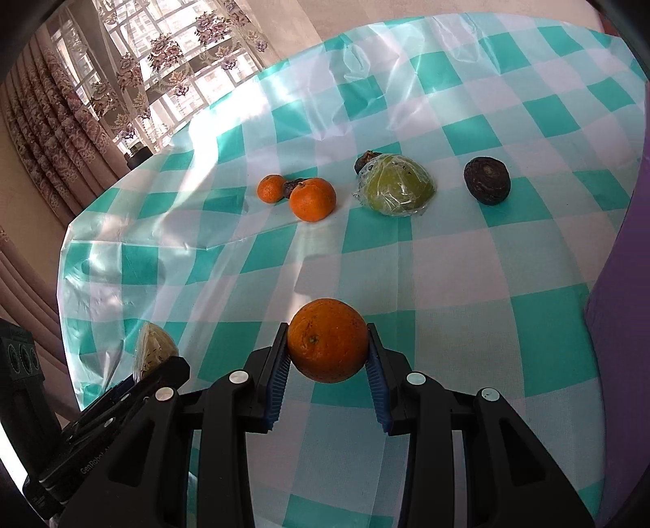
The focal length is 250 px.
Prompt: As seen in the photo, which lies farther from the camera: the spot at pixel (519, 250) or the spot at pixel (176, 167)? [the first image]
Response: The farther one is the spot at pixel (176, 167).

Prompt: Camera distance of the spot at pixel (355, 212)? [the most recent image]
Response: Somewhere near 222 mm.

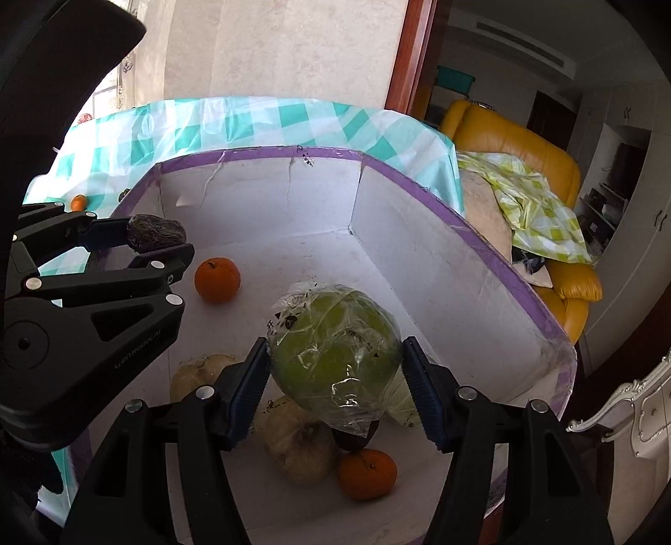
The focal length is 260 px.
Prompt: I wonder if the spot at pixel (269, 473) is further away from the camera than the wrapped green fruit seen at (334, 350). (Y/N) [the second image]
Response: Y.

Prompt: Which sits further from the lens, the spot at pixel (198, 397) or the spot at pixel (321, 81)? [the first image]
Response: My answer is the spot at pixel (321, 81).

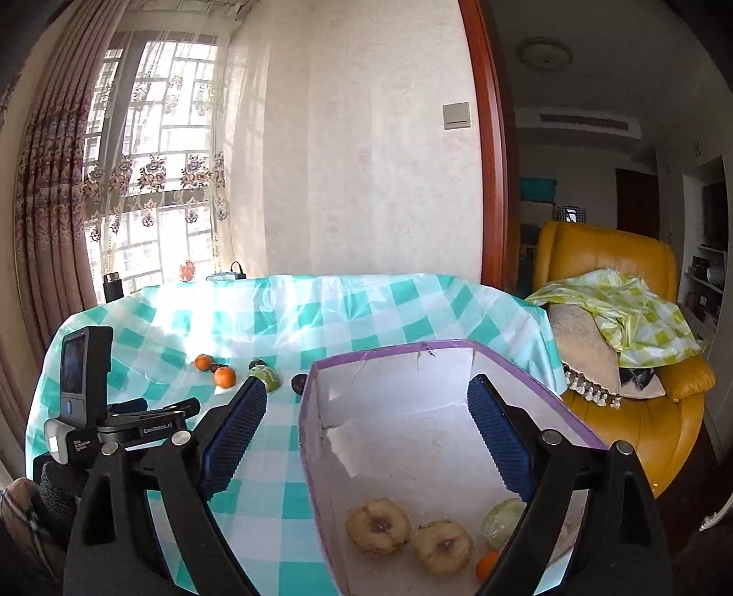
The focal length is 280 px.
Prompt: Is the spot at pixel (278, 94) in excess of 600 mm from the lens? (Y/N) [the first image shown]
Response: N.

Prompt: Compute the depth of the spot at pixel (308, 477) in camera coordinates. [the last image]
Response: It's about 186 mm away.

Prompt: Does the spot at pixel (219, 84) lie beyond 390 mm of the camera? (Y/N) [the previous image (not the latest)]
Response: Y.

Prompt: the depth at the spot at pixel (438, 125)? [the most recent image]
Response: 735 mm, roughly.

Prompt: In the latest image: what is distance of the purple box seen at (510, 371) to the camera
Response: Its depth is about 321 mm.

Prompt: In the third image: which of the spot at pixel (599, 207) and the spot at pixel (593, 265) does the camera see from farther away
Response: The spot at pixel (599, 207) is further.

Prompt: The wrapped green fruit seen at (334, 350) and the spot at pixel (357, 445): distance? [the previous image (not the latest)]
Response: Around 89 mm.

